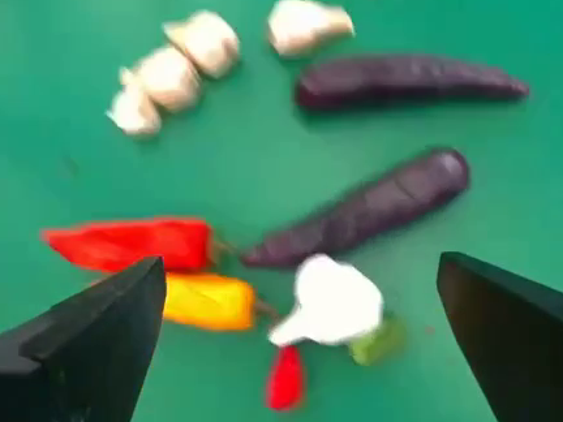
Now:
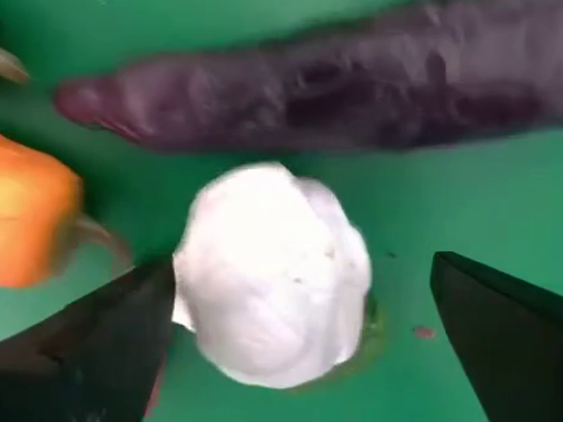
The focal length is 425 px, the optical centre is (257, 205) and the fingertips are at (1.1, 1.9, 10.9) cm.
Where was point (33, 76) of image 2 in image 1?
[233, 250]
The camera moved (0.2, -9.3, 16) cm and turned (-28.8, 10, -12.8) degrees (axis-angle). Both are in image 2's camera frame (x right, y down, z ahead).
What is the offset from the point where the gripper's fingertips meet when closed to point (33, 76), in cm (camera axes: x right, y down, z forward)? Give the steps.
Same point in image 1: (233, 250)
Lens distortion: small
Without the rotation = (233, 250) rotated by (28.8, -10, 12.8) degrees = (166, 9)
Shift in x = 166 - 33 = 133 px
Pixels from centre = 166 - 257 = -91 px
Depth = (focal length × move right - pixels from centre × move ahead) / shift = (425 × 0.2 - (-91) × 16) / 133 = (85 - (-1456)) / 133 = 1541 / 133 = 11.6 cm
Right of the camera = (x - centre x) × depth / focal length = (33 - 257) × 11.6 / 425 = -6.1 cm
Down from the camera = (y - centre y) × depth / focal length = (76 - 205) × 11.6 / 425 = -3.5 cm
From the fingertips = (right, down, depth) - fingertips = (-6.1, -3.5, 11.6) - (1.1, 1.9, 10.9) = (-7.2, -5.4, 0.7) cm
Between the fingers? no
